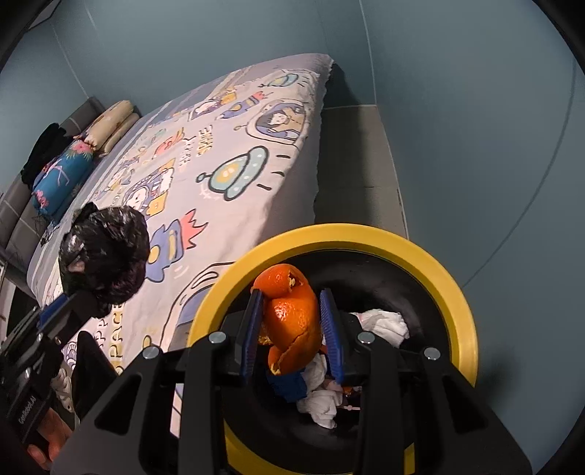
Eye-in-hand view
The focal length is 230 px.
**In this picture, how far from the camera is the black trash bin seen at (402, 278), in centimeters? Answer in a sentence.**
In this image, the depth of the black trash bin seen at (402, 278) is roughly 21.0 cm.

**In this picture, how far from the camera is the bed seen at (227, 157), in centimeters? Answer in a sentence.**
In this image, the depth of the bed seen at (227, 157) is roughly 49.7 cm.

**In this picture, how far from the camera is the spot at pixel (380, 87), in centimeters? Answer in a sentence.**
In this image, the depth of the spot at pixel (380, 87) is roughly 104.3 cm.

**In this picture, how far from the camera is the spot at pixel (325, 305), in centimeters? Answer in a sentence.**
In this image, the depth of the spot at pixel (325, 305) is roughly 10.6 cm.

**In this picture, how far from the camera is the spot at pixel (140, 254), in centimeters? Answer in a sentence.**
In this image, the depth of the spot at pixel (140, 254) is roughly 10.4 cm.

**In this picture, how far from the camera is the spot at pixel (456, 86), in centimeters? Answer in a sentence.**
In this image, the depth of the spot at pixel (456, 86) is roughly 23.1 cm.

